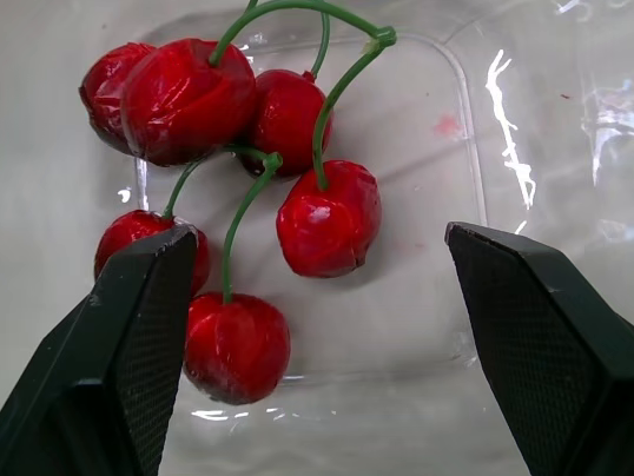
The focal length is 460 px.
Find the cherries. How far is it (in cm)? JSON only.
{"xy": [328, 219], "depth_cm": 10.8}
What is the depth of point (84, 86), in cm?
11.5
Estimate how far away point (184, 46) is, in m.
0.101
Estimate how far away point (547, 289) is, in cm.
6.8
